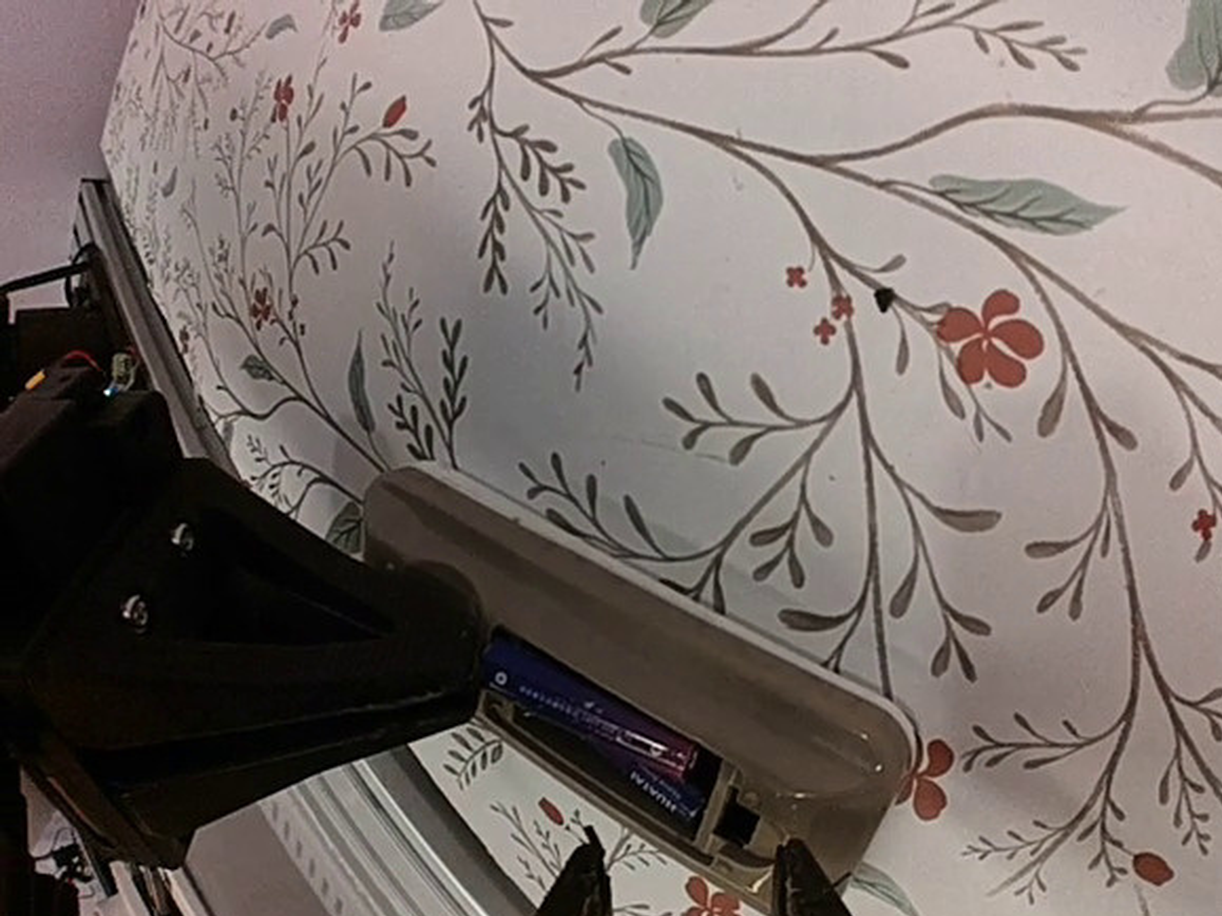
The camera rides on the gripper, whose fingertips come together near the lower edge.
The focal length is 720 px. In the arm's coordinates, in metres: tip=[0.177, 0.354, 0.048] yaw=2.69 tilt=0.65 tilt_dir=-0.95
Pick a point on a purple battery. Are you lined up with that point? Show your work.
Purple battery: pixel (522, 674)
Going straight down, the gripper lands at: (752, 809)
Gap right in the image ≈ -0.045 m
Gap up in the image ≈ 0.016 m
Image right, in the arm's axes = (cos(yaw), sin(yaw)) = (cos(2.69), sin(2.69)) = (-0.900, 0.436)
Image up, in the arm's axes = (-sin(yaw), cos(yaw)) = (-0.436, -0.900)
Move = gap right · image right + gap up · image up = -0.045 · (-0.900, 0.436) + 0.016 · (-0.436, -0.900) = (0.034, -0.034) m
New position = tip + move = (0.177, 0.354) + (0.034, -0.034) = (0.211, 0.320) m
Distance to move = √(0.034² + (-0.034)²) = 0.048 m
Lined up (within 0.02 m)? 0.048 ≥ 0.02, so no
